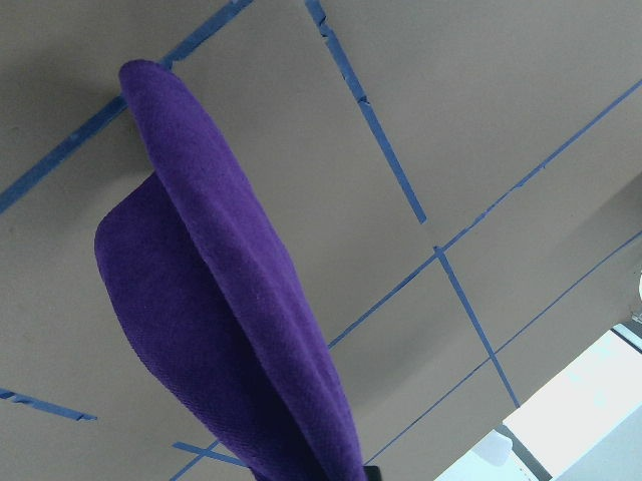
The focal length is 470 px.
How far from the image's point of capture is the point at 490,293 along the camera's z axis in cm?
74.7

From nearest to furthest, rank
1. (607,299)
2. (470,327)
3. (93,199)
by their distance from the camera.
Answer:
(93,199) → (470,327) → (607,299)

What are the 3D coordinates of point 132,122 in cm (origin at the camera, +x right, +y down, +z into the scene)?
(-13.1, -8.4, 32.4)

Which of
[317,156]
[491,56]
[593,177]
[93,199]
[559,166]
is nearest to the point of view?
[93,199]

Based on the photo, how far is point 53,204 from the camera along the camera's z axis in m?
0.33

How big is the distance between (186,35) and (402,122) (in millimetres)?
218

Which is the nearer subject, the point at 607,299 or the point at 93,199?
the point at 93,199

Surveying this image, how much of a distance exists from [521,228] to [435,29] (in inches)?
14.65

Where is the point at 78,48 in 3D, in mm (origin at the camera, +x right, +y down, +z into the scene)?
(-147, -118, 282)

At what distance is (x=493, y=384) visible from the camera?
100.9cm

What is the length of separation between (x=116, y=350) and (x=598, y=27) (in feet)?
1.97

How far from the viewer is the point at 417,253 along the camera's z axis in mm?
583

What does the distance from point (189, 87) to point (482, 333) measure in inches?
26.66

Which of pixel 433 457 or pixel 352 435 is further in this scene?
pixel 433 457

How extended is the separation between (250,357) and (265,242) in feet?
0.21

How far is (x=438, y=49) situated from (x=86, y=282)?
360 millimetres

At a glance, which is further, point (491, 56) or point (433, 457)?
point (433, 457)

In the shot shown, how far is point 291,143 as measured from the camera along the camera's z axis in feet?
1.30

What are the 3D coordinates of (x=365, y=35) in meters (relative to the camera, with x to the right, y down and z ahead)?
(0.035, -0.166, 0.373)

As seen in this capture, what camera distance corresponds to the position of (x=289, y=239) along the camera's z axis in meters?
0.46

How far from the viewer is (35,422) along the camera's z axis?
433 mm

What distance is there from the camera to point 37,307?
0.37 meters

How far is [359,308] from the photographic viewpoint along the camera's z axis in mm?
590
